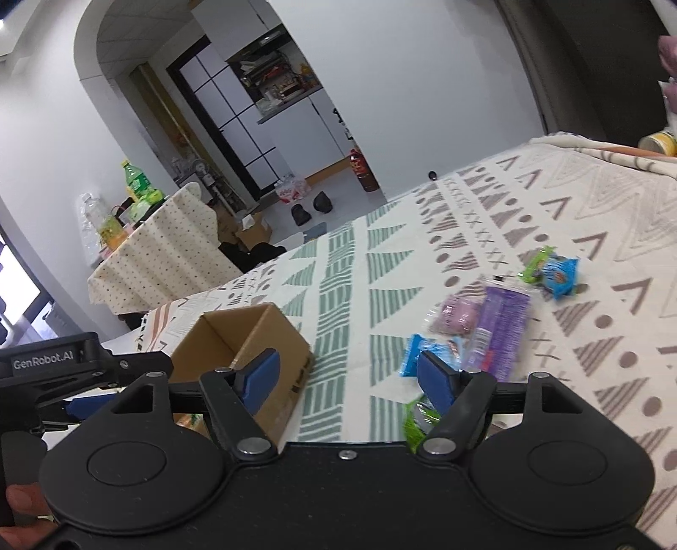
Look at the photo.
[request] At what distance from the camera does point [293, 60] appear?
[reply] 2.48 m.
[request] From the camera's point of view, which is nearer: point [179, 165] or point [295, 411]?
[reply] That would be point [295, 411].
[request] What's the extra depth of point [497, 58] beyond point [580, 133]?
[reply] I'd say 0.64 m.
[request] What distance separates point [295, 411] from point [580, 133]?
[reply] I'd say 0.66 m.
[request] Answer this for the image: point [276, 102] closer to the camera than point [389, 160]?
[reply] no
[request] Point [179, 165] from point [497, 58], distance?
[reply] Best guess: 2.95 m.
